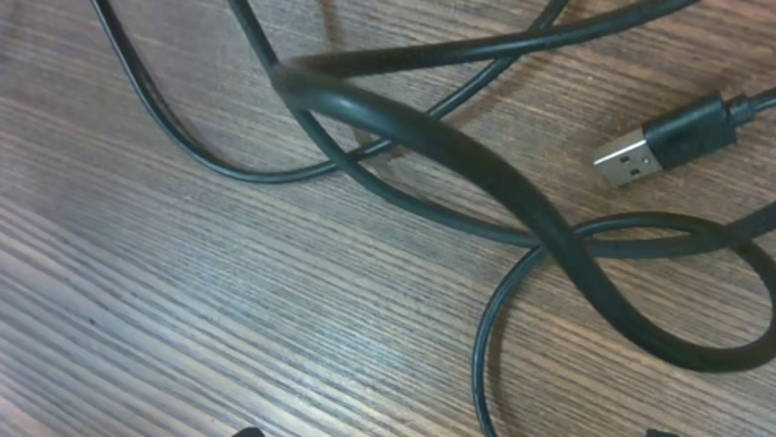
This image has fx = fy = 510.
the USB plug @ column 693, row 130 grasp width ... 1.2 cm
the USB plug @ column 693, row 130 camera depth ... 11.2 cm
